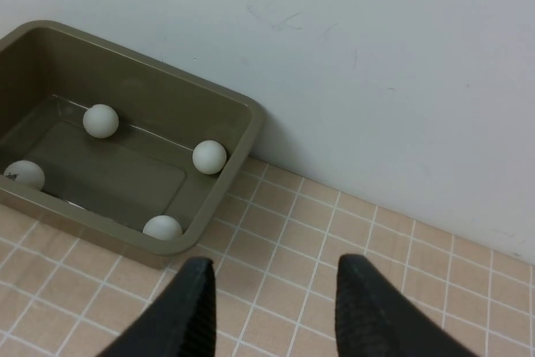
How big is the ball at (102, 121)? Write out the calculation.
True span ≈ 4.0 cm
Edge pixels: (82, 121), (118, 121)
Span in the image = 118 − 82 = 36 px
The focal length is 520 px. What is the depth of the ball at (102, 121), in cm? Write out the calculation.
Distance = focal length × true span / span in the image = 520 × 4.0 / 36 = 57.8 cm
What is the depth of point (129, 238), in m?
0.453
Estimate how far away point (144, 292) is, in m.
0.520
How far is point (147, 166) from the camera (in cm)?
62.4
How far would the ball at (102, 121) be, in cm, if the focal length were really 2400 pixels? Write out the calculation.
Distance = focal length × true span / span in the image = 2400 × 4.0 / 36 = 266.7 cm
